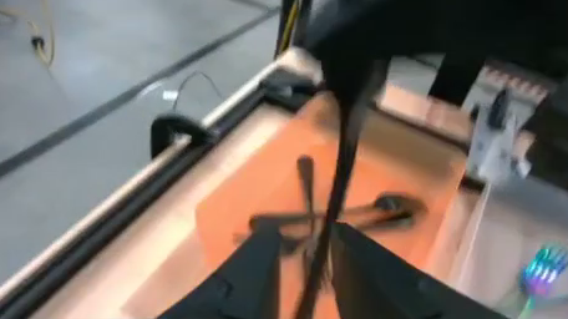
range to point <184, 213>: 408 mm
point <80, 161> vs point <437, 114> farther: Point <80, 161>
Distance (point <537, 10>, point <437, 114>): 526 mm
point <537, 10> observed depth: 112 mm
